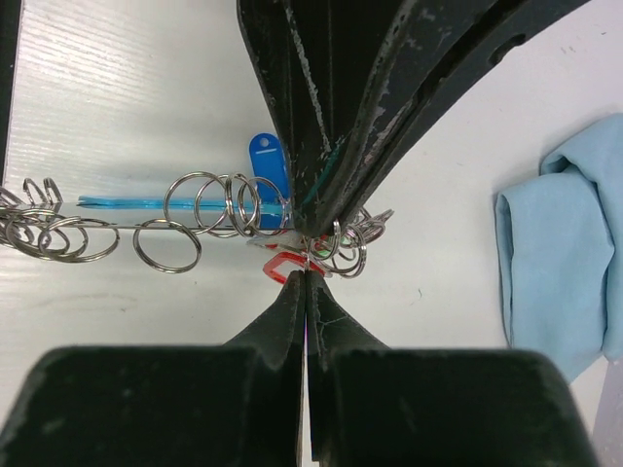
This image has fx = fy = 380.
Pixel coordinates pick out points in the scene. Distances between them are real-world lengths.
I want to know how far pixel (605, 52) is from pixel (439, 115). Approx. 465 mm
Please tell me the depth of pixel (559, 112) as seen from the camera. Approx. 397 mm
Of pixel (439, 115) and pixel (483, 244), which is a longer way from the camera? Pixel (483, 244)
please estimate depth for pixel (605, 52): Approx. 419 mm
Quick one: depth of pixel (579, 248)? Approx. 370 mm
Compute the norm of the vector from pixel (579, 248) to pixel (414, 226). Approx. 182 mm
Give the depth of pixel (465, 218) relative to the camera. Approx. 355 mm
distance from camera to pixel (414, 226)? Approx. 327 mm
